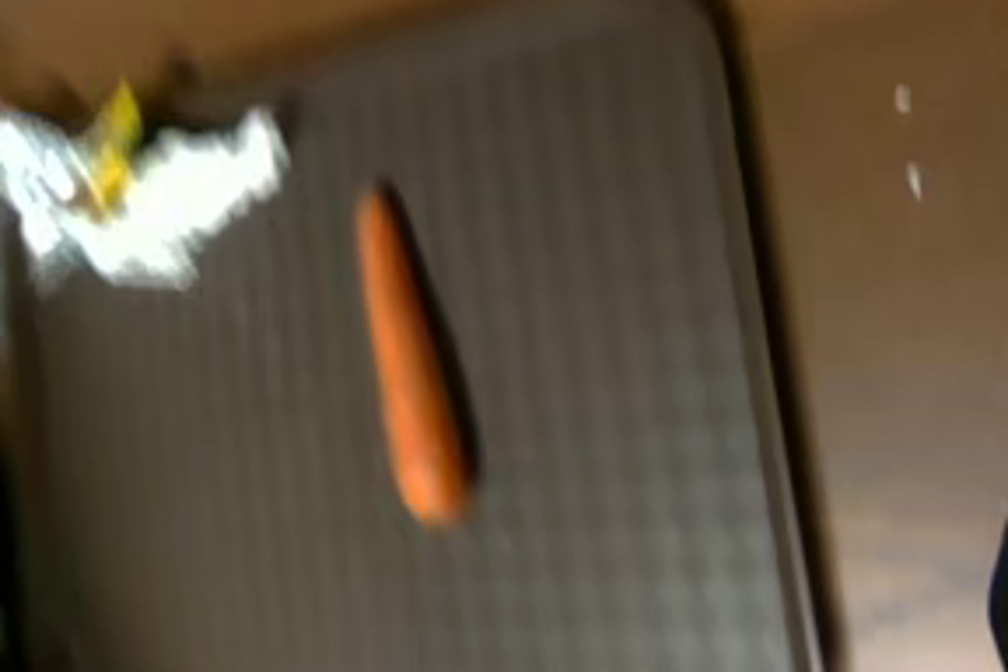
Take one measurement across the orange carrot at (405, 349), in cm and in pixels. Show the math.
Physical size ~ 13.8 cm
Opposite edges: (373, 190), (440, 523)
Size in pixels = sqrt((440 - 373)**2 + (523 - 190)**2) = 340 px
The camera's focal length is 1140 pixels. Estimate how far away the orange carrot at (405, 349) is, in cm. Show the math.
Depth = focal length * physical size / size in pixels = 1140 * 13.8 / 340 = 46.3 cm
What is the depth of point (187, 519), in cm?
54.5
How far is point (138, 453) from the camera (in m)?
0.566
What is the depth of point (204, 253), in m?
0.547
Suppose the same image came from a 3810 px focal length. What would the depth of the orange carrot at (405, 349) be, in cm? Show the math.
Depth = focal length * physical size / size in pixels = 3810 * 13.8 / 340 = 154.6 cm
